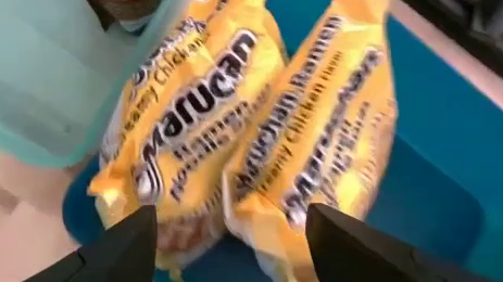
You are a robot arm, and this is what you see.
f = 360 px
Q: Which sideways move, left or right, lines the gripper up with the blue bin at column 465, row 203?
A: right
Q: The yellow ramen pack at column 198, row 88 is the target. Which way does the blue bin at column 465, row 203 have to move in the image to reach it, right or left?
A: left
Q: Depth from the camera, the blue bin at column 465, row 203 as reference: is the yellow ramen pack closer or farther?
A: closer
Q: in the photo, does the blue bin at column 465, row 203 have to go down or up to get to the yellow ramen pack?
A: up
